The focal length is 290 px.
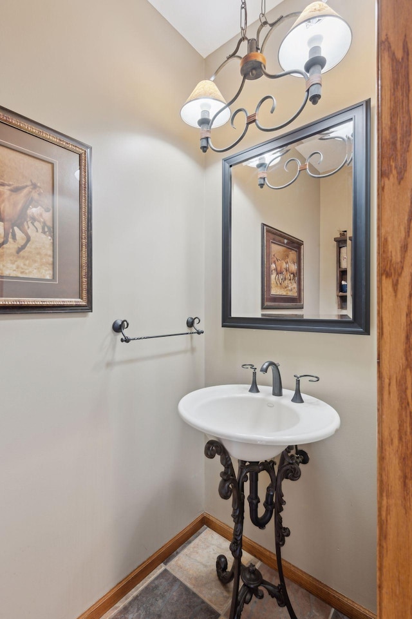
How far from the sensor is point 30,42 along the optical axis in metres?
0.97

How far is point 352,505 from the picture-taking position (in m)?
1.16

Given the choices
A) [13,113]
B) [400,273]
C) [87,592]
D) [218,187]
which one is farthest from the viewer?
[218,187]

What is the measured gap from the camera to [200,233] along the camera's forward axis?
167cm

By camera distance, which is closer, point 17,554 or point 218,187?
point 17,554

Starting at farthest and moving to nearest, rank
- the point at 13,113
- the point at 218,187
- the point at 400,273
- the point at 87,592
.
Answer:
the point at 218,187, the point at 87,592, the point at 13,113, the point at 400,273

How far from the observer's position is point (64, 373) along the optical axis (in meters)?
1.07

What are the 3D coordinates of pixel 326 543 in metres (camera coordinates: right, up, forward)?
(0.52, -1.00, 1.23)

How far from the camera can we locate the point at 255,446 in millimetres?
965

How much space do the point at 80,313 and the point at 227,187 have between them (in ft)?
3.31

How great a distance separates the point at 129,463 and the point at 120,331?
0.60 metres

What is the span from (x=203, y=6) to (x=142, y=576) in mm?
2699

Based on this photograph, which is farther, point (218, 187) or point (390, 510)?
point (218, 187)

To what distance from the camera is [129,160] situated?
1.29 metres

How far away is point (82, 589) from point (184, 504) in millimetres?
575

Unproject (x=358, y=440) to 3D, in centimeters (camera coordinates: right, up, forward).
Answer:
(61, -53, 115)

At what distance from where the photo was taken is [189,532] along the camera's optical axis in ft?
5.15

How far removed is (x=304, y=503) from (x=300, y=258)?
1.11 m

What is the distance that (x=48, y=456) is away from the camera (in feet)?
3.38

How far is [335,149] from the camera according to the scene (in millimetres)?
1189

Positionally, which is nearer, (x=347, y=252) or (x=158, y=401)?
(x=347, y=252)

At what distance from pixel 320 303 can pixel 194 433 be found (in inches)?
39.1

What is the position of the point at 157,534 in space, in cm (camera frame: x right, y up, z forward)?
(-24, -111, 141)
